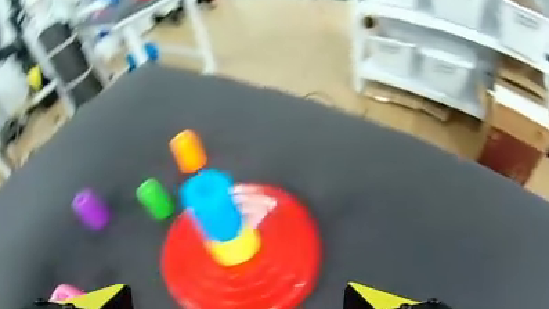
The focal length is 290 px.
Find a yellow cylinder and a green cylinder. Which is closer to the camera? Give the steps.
Yellow cylinder: at (241, 250), depth ≈ 28.4 cm
Green cylinder: at (155, 198), depth ≈ 35.9 cm
Compare the depths: 28.4 < 35.9
Closer: yellow cylinder
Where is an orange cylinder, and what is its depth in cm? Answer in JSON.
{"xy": [188, 153], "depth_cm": 41.3}
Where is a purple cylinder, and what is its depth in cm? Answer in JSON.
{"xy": [90, 208], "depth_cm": 36.8}
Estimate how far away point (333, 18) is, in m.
2.437
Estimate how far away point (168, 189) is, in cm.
42.1
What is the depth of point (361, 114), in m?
1.532
